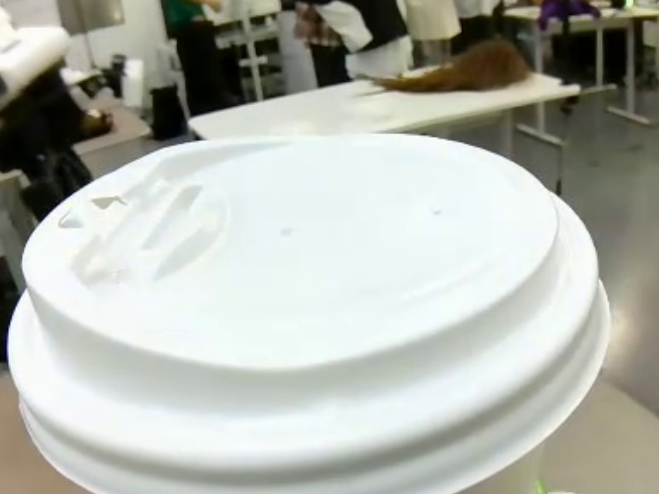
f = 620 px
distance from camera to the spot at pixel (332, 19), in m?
approx. 2.950 m
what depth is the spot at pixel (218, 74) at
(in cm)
approx. 442.1 cm
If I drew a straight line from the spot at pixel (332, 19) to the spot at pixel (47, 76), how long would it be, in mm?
approx. 2713 mm
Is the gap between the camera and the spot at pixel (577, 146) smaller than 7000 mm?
yes
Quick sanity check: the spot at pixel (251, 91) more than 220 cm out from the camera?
yes
